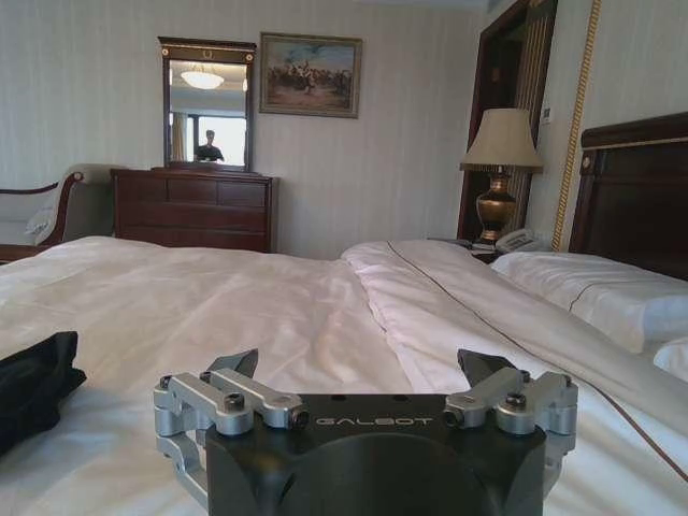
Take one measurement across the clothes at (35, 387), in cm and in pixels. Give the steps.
Actual size ≈ 10.3 cm
Edge pixels: (18, 353), (54, 426)
Size in the image = √((54 − 18)² + (426 − 353)²) = 81 px
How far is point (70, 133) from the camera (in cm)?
339.6
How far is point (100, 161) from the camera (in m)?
3.447
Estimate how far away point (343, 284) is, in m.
1.220
